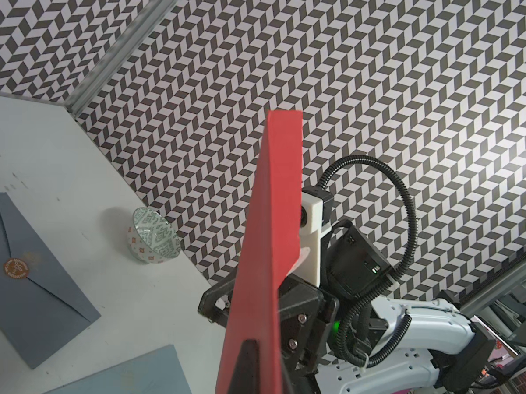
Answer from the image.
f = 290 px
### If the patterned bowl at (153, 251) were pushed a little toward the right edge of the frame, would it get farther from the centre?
no

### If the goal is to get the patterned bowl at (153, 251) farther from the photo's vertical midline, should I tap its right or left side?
right

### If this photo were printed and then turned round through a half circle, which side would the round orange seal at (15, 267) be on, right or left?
right

